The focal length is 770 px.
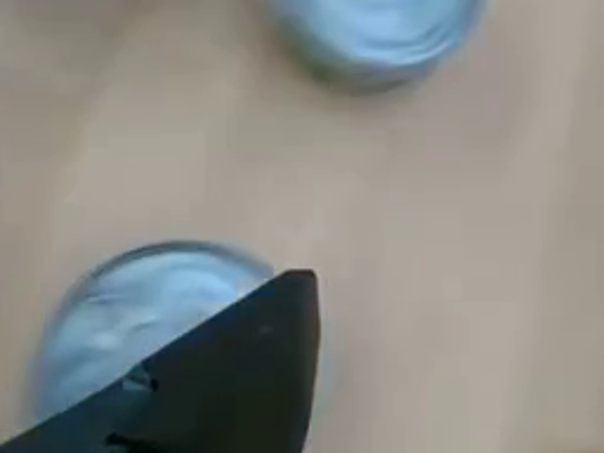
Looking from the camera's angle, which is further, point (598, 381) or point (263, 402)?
point (598, 381)

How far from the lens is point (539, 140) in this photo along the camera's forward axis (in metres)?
0.324

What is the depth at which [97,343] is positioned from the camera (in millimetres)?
249

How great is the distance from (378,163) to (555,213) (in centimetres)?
8.2

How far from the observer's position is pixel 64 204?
0.933 ft

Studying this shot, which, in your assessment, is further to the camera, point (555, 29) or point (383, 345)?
point (555, 29)

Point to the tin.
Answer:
(154,329)

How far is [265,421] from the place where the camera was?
3.30 inches

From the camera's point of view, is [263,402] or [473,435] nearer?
[263,402]

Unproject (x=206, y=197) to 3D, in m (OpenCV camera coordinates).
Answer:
(-0.034, -0.011, 0.294)

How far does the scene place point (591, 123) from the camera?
330mm

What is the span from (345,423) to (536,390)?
0.265 feet

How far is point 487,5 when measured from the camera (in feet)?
1.079

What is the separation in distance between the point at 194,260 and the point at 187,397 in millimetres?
192

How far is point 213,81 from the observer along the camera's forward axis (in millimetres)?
300

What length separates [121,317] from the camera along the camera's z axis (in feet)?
0.827

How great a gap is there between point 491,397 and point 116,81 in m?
0.189

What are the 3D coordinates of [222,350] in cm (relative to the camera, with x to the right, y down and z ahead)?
(-0.8, 1.2, 8.1)
